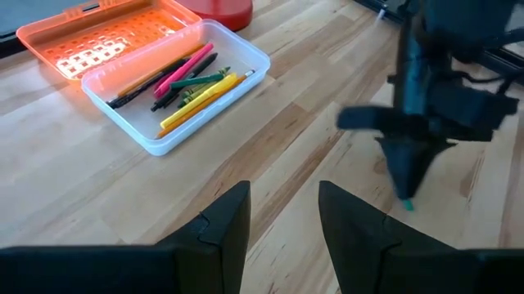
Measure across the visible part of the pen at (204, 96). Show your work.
Actual span ≈ 12.5 cm
Edges: (161, 126), (236, 75)
Span in the image = √((236 - 161)² + (126 - 75)²) = 91 px
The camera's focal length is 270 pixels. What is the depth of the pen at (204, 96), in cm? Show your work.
Depth = focal length × actual span / span in the image = 270 × 12.5 / 91 = 37.1 cm
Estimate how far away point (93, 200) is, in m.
0.27
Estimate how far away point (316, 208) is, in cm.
30.1
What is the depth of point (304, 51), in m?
0.47
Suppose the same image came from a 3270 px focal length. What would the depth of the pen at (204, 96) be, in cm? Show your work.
Depth = focal length × actual span / span in the image = 3270 × 12.5 / 91 = 449.2 cm
